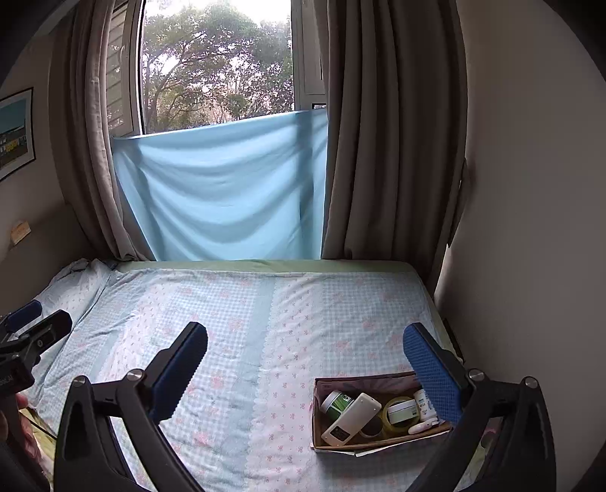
> Pick the nearer of the point at (468, 215) and the point at (259, 401).
point at (259, 401)
> For the point at (482, 260) and the point at (192, 345), which is farther from the camera?
point at (482, 260)
> Report the depth value at the point at (163, 393). Report lengths in inches. Number only.
2.5
> The point at (260, 435) and the point at (482, 260): distance (inches)? Number only.
35.1
> Is the distance from the camera to the point at (239, 304) smaller than the distance from the camera to the point at (260, 435)?
No
> Calculate the distance from the point at (259, 401) to the point at (192, 345). Report lengths in inches. Number only.
21.7
> How much distance lies between the point at (163, 393) and the point at (239, 304), point to point (inches)? Number only.
30.7
